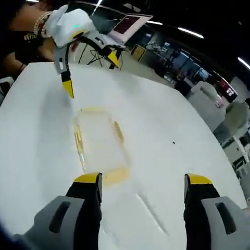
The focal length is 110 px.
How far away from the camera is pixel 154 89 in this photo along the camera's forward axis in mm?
659

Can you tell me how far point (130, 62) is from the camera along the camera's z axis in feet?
12.83

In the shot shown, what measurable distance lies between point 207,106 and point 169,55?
185.43 inches

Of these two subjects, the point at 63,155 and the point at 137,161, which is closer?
the point at 63,155

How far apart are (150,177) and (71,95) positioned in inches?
10.64

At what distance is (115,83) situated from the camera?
47.7 cm

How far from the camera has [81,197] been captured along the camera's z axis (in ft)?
0.21

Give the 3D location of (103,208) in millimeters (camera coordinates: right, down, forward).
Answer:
(-46, 154, 160)

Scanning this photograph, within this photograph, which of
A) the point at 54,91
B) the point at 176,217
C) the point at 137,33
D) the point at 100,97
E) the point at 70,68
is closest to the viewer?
the point at 176,217

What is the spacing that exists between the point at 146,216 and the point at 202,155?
15.68 inches

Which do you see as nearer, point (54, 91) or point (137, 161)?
point (137, 161)

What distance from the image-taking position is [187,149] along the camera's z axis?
1.265 ft

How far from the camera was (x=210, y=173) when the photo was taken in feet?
1.13

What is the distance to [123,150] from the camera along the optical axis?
26.8 cm

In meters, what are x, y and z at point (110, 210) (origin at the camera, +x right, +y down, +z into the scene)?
(-0.033, 0.159, 0.161)

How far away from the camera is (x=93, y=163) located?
0.703 ft

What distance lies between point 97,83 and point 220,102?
10.870 feet

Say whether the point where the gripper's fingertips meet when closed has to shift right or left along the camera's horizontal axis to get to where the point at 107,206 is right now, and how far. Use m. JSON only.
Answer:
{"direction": "left", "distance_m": 0.068}

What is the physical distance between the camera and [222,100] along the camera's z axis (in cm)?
210.4

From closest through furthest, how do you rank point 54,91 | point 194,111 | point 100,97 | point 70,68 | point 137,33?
point 54,91 → point 100,97 → point 70,68 → point 194,111 → point 137,33

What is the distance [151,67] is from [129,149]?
562.0cm

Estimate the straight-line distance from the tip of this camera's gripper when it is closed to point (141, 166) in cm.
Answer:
14.1

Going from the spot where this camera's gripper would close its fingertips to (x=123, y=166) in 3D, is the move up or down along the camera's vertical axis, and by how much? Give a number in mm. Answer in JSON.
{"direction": "down", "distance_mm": 37}

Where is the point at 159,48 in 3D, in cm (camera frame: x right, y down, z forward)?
(162.9, -393.5, 439.6)

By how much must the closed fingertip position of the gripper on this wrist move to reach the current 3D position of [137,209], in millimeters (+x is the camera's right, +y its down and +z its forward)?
(-9, 117, 55)

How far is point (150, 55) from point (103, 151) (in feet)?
19.10
